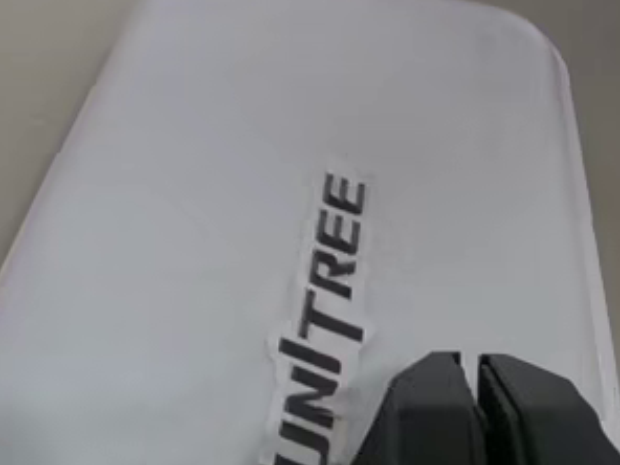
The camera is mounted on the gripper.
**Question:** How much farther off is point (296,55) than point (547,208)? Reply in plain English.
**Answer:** Point (296,55) sits deeper in the scene than point (547,208), by 2.2 cm.

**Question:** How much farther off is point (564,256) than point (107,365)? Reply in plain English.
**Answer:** Point (564,256) sits deeper in the scene than point (107,365), by 2.2 cm.

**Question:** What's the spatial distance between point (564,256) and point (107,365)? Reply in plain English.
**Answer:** The Euclidean distance from point (564,256) to point (107,365) measures 7.0 cm.

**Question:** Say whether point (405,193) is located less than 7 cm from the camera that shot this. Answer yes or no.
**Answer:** no

